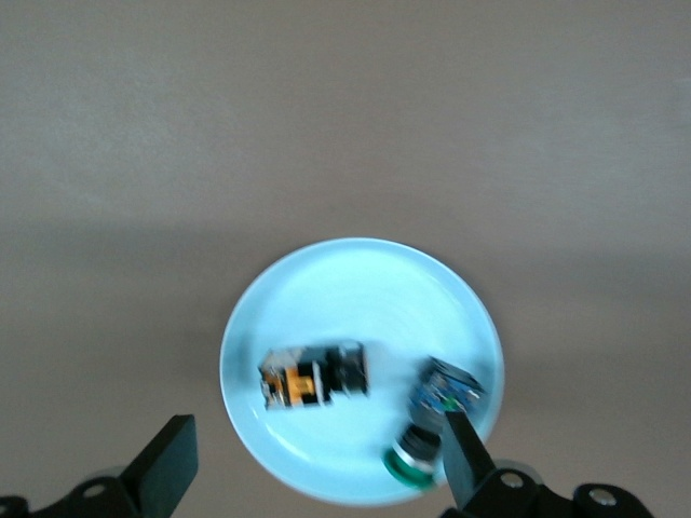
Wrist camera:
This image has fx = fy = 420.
The light blue plate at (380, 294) on the left side of the tool? Write 1 for yes and 0 for no.

0

Compute the distance along the gripper's forward axis from the finger tips to the light blue plate. [centimeters] Number only.

12

